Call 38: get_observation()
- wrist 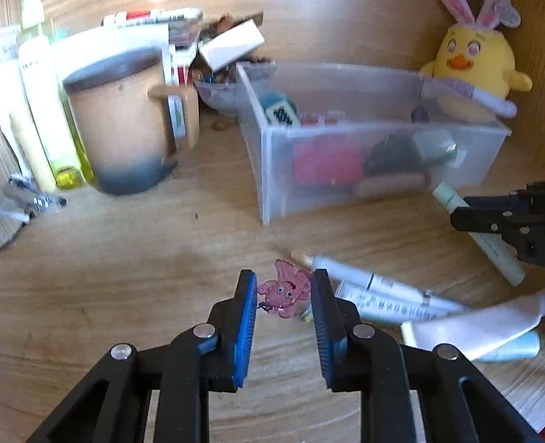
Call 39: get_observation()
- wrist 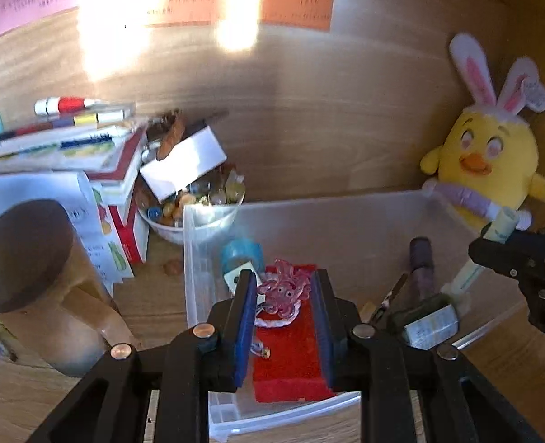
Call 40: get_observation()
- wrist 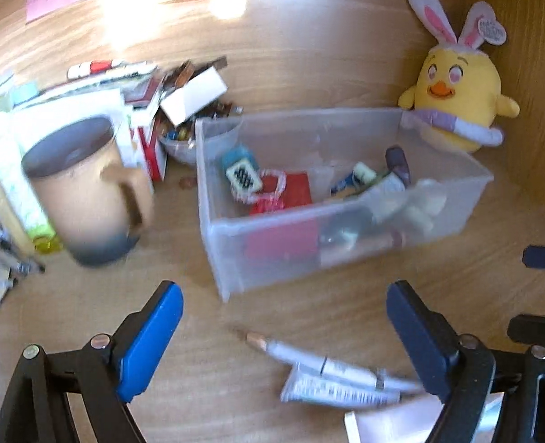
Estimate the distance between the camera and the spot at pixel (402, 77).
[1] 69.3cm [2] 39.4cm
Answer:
2
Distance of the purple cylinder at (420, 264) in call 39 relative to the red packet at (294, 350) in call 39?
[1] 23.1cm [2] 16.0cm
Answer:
2
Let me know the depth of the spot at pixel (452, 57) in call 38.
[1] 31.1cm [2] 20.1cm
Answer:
1
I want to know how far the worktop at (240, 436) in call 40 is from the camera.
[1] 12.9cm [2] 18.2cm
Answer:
1
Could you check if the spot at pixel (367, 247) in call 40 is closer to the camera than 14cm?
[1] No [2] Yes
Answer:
1
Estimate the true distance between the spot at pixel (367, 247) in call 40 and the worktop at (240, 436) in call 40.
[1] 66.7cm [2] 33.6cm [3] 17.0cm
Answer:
3
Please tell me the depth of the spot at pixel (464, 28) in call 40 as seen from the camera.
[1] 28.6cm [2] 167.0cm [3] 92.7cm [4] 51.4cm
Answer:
1
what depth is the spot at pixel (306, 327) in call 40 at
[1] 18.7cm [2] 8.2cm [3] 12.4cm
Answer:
1
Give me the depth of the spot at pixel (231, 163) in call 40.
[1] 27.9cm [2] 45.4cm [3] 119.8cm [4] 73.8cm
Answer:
1
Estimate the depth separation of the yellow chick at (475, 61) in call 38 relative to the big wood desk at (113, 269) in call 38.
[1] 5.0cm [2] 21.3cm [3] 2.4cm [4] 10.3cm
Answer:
4
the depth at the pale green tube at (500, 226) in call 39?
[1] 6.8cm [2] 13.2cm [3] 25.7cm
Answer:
2
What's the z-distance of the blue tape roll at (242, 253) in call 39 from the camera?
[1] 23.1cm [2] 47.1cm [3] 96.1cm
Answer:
1
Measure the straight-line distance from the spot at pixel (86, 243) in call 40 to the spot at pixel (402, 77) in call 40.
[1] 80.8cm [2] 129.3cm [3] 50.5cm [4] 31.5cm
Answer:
3
